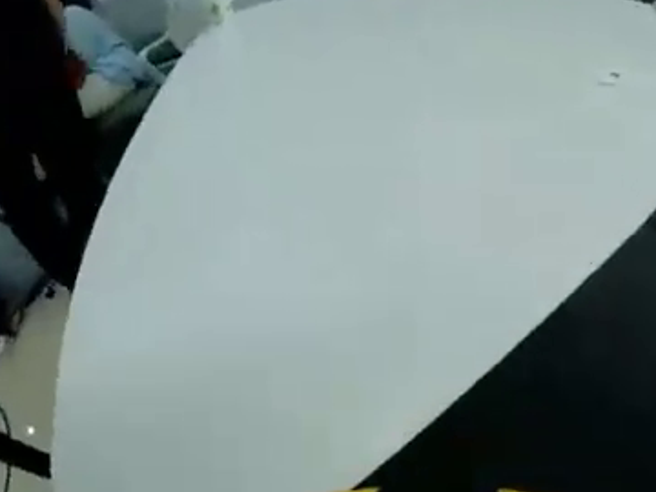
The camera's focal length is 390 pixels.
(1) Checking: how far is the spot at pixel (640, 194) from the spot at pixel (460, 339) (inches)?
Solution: 6.2
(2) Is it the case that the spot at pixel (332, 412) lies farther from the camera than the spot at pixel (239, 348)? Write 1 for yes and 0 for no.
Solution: 0
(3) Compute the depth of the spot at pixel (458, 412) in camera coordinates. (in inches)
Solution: 4.9
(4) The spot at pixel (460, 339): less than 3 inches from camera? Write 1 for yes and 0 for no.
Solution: 0
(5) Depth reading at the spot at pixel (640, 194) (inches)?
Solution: 7.0
